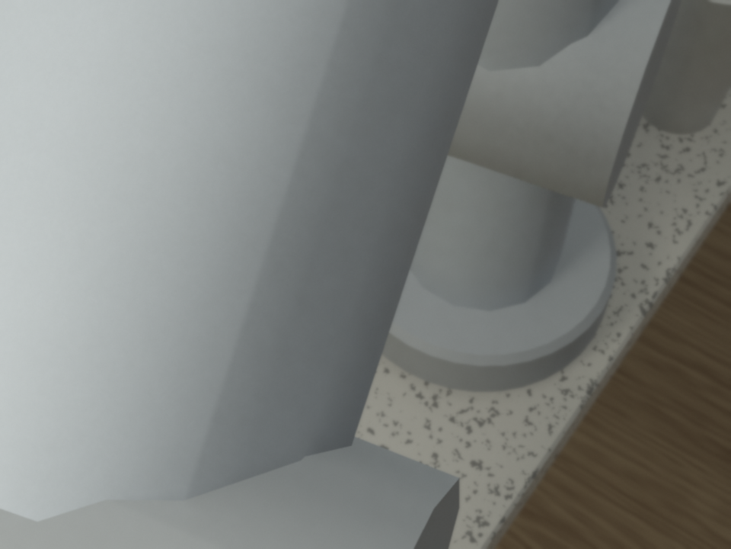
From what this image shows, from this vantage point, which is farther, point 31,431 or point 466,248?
point 466,248

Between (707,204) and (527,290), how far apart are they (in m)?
0.155

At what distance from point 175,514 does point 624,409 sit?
151.6 centimetres

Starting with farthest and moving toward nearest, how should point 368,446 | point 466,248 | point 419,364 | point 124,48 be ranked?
1. point 419,364
2. point 466,248
3. point 368,446
4. point 124,48

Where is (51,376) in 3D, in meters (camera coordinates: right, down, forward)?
(-0.044, 0.014, 0.171)

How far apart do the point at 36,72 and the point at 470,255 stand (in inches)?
16.57

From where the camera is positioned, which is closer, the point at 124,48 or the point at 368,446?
the point at 124,48

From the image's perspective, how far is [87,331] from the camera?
6.70 inches

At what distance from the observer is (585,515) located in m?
1.550

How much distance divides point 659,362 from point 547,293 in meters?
1.101

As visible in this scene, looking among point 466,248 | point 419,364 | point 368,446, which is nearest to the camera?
point 368,446

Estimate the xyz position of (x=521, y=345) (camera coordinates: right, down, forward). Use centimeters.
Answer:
(7.8, 3.6, 60.9)

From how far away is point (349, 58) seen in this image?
17.6cm

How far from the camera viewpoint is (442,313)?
0.619 meters

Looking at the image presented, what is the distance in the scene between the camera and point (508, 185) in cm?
53.5

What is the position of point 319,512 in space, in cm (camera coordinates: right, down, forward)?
(-0.7, 3.5, 17.9)

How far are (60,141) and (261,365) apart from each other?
43 mm

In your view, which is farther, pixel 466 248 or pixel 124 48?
pixel 466 248

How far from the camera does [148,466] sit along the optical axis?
6.84 inches

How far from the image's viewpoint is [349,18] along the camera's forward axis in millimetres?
174

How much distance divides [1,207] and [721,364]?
1603mm

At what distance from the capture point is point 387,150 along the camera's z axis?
184 millimetres

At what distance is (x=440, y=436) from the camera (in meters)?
0.619
